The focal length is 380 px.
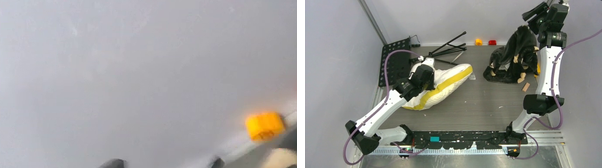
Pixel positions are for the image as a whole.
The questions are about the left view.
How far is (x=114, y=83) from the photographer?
20.62 inches

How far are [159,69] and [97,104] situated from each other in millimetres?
109

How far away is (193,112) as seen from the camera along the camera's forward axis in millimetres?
597

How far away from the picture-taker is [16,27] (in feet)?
1.473

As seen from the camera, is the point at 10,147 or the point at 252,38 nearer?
the point at 252,38

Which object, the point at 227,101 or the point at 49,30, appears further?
the point at 227,101

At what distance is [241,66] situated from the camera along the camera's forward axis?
1.718ft

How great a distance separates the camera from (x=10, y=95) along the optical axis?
524 millimetres

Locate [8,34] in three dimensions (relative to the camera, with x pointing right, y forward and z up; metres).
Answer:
(-0.152, 0.455, 0.053)

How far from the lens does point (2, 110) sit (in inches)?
21.50

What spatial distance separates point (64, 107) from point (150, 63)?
14.4 cm

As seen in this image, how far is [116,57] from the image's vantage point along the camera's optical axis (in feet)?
1.612

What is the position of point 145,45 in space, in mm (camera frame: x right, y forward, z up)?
(-2, 480, 46)

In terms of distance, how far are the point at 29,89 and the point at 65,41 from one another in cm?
9.7

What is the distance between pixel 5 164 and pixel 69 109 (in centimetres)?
17.6

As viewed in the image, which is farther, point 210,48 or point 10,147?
point 10,147

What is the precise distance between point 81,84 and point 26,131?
13.0cm

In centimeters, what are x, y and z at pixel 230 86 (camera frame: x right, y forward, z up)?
(12.4, 55.5, -0.4)

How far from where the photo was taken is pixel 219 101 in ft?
1.904

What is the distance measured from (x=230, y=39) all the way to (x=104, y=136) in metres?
0.262

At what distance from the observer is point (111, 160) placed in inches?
26.55
